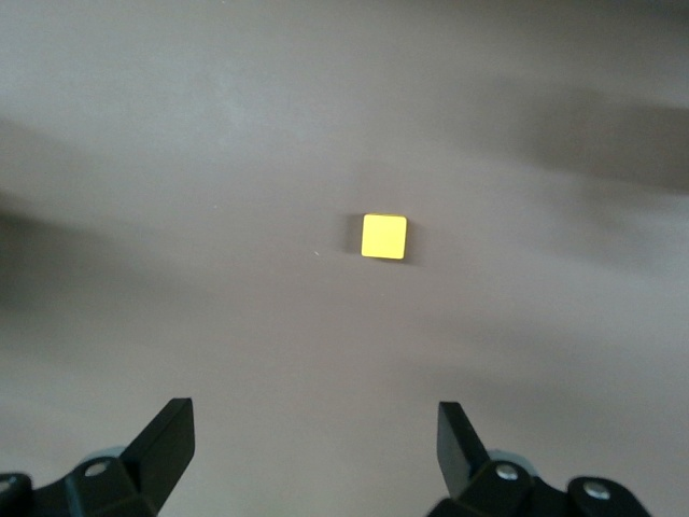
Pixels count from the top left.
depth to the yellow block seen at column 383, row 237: 48 centimeters
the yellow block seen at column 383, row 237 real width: 5 centimeters
